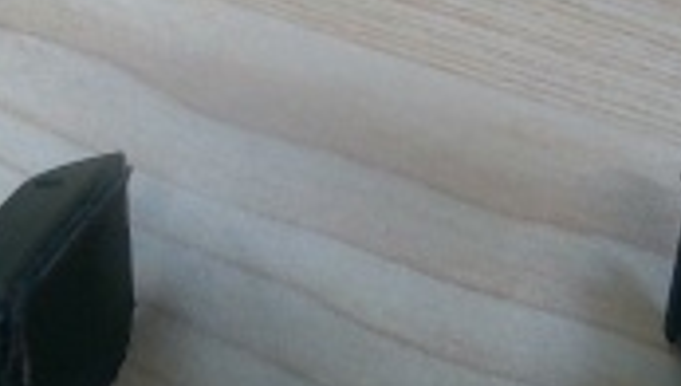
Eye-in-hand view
1. the depth at the surface at [108, 41], in metres?
about 0.127 meters
2. the depth at the surface at [348, 242], in metres?
about 0.112 meters
3. the depth at the surface at [616, 84], in metres?
about 0.125 meters
4. the depth at the surface at [501, 179], in metres?
about 0.117 meters
